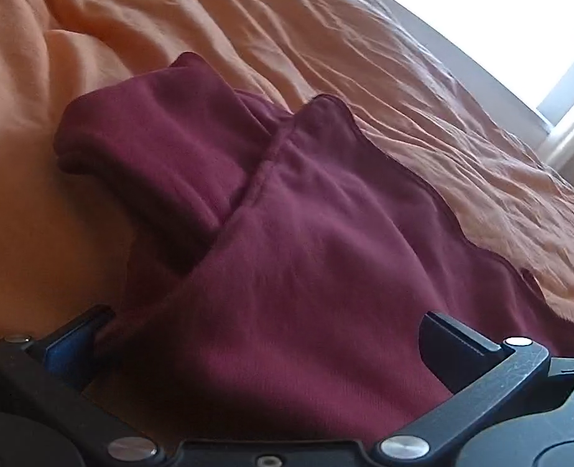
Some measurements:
Which is closer: the surface at [455, 39], the surface at [476, 127]? surface at [476, 127]
distance from the surface at [29, 172] to the surface at [455, 39], in mm? No need to be exact. Leave out the unit. 3013
Which one is deeper in the image, the surface at [61, 105] or the surface at [143, 240]? surface at [61, 105]
